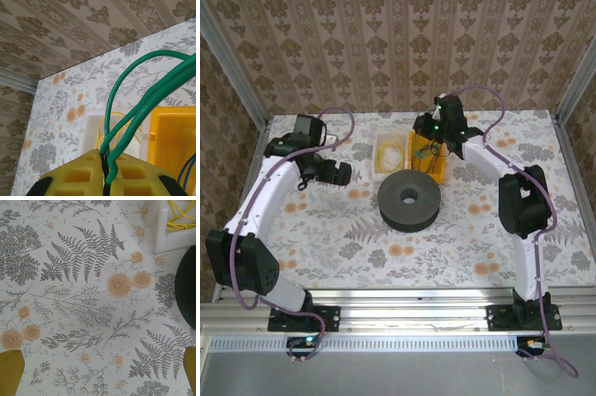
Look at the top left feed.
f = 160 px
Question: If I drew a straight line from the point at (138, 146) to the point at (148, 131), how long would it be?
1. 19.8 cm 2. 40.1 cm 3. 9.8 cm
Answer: 3

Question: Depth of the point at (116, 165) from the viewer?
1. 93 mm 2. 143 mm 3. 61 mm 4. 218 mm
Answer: 3

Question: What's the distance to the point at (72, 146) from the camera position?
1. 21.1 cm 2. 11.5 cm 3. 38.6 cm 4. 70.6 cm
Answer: 3

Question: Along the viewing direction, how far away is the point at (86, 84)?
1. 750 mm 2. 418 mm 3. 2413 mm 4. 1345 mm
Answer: 2

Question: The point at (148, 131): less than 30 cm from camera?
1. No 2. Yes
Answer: 2

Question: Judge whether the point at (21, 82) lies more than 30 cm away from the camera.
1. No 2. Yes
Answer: 2

